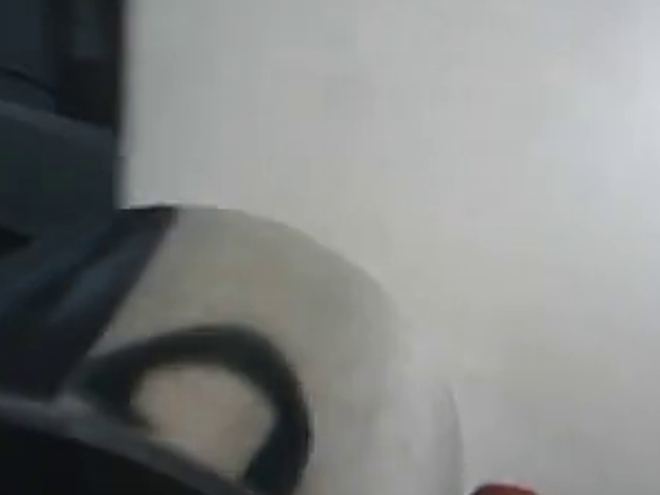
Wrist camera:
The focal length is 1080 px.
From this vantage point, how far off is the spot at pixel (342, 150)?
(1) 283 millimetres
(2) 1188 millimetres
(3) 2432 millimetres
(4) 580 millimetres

4

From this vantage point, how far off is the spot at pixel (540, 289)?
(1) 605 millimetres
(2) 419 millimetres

2

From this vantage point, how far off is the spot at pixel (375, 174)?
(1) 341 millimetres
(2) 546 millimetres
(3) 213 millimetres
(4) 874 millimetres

2

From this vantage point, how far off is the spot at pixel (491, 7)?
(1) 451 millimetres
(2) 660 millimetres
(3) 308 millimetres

1

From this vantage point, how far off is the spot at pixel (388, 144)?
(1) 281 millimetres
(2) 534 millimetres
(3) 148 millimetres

2

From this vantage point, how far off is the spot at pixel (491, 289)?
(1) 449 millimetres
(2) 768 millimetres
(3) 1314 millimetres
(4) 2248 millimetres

1

